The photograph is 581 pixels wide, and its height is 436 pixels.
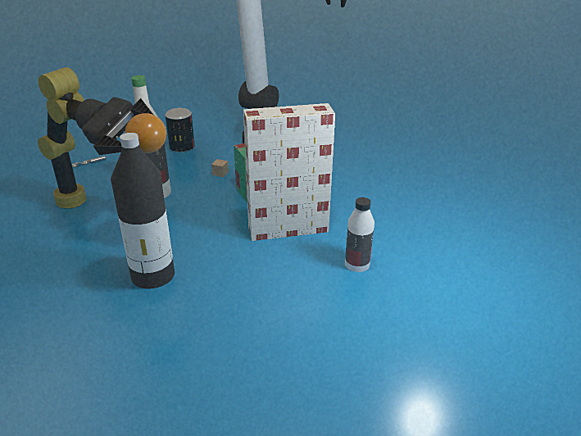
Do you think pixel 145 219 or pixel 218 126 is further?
pixel 218 126

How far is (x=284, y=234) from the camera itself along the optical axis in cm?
122.2

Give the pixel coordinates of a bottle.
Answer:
(142, 215)

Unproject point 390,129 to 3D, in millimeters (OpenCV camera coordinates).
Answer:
(316, -281, 1710)

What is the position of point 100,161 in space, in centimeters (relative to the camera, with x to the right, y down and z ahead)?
(-53.0, -15.9, 151.4)

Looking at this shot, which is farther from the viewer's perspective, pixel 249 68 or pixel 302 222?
pixel 249 68

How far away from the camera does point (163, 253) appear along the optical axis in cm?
105.3

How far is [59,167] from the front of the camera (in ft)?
4.155

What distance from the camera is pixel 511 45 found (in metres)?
2.468

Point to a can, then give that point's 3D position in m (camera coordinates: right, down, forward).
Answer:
(179,129), at (-0.310, -0.247, 1.522)

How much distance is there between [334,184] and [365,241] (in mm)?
364

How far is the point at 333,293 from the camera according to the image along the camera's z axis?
107.1cm

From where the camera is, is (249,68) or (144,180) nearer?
(144,180)

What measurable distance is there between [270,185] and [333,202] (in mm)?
256

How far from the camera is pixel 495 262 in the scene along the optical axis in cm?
115.5

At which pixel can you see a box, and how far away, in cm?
(288, 170), 113.0 cm

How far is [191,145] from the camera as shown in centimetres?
156.7

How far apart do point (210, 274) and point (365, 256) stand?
1.054 ft

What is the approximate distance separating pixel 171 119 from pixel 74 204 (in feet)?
1.190

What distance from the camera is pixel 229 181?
1431 mm
